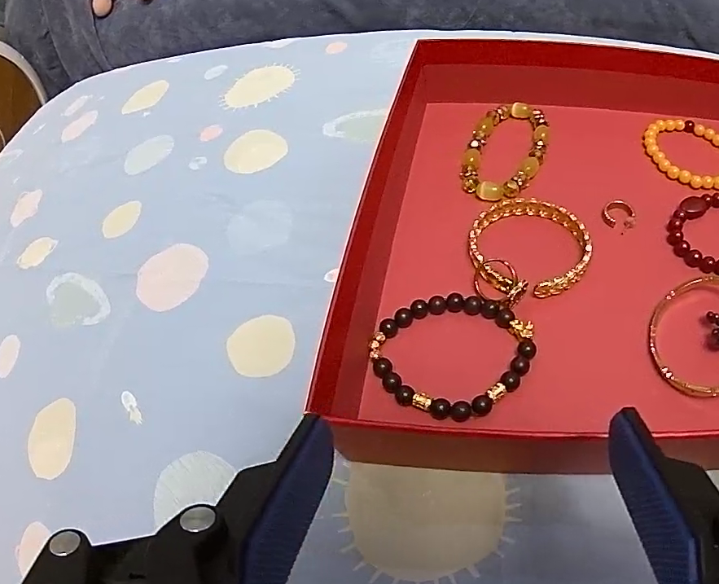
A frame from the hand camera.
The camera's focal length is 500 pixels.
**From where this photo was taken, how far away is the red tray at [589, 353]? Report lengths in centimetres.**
19.4 centimetres

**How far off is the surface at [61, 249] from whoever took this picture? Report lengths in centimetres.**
31.9 centimetres

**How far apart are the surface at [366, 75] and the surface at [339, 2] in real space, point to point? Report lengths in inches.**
19.7 inches

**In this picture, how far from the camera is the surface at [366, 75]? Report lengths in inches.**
14.2 inches

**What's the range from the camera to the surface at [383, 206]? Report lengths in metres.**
0.232 metres

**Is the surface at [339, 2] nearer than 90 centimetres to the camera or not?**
yes

